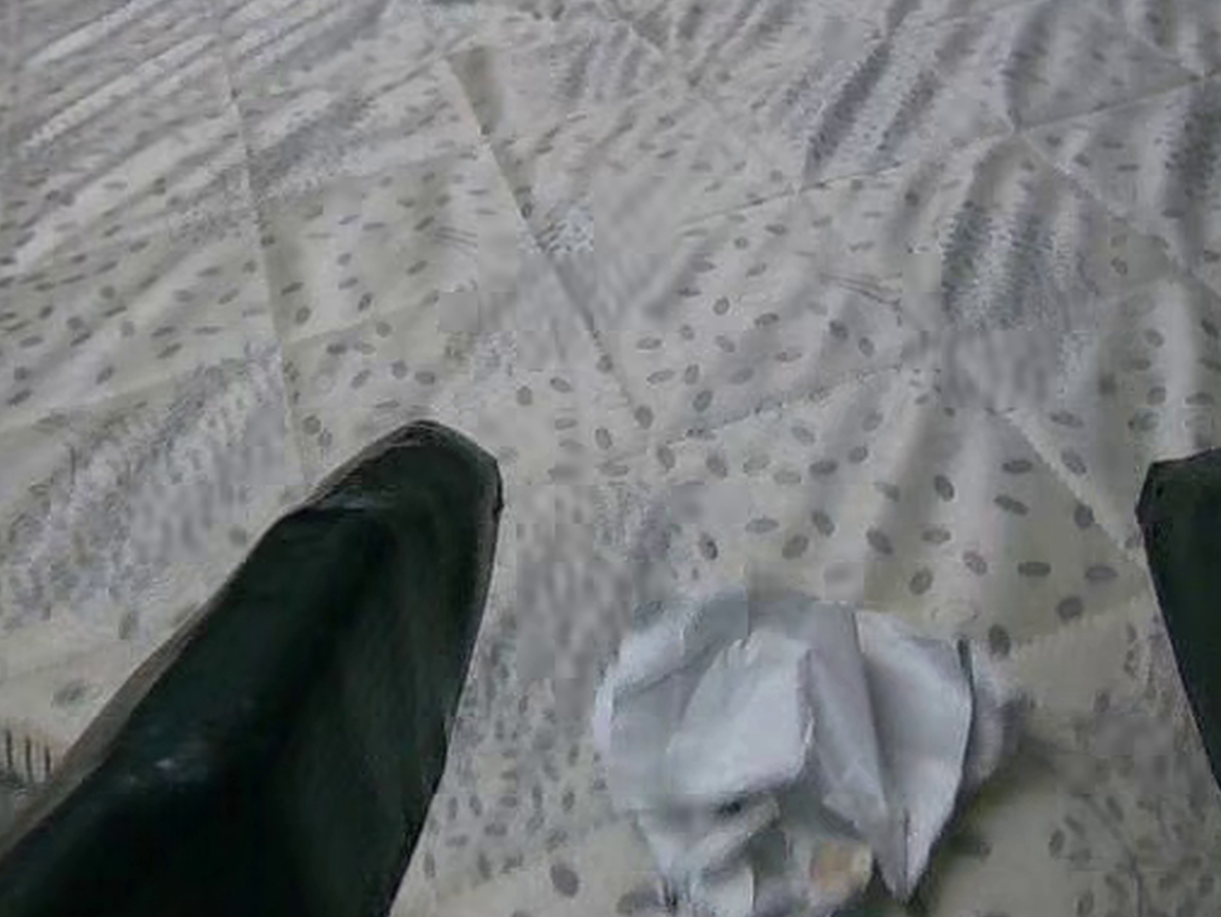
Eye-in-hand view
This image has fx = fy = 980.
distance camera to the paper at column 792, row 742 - 18.4 centimetres
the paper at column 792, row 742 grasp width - 7.4 centimetres
